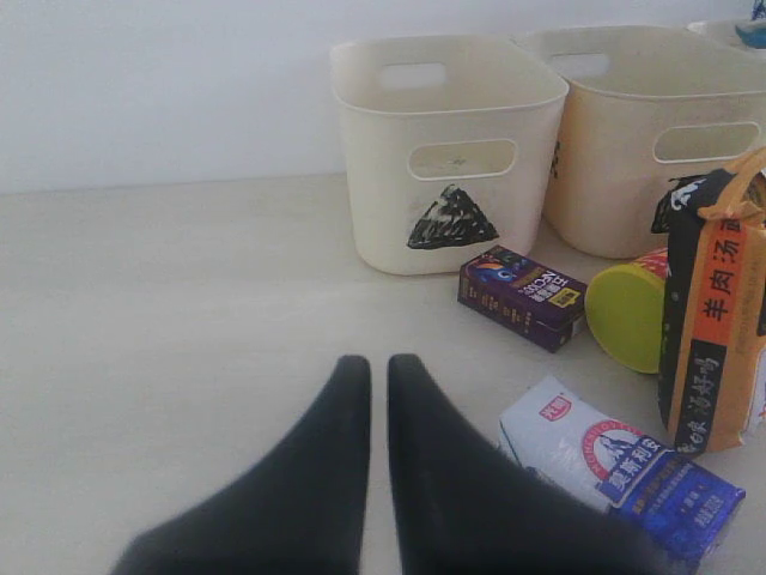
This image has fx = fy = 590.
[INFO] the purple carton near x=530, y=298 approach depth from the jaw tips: 263 mm
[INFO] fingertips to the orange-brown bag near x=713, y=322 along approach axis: 142 mm
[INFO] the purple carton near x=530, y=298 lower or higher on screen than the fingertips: higher
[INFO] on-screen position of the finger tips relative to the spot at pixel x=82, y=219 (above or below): below
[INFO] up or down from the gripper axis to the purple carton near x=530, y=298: down
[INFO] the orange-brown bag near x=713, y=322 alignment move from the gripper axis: right by 149 mm, down by 49 mm
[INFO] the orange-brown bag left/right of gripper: right
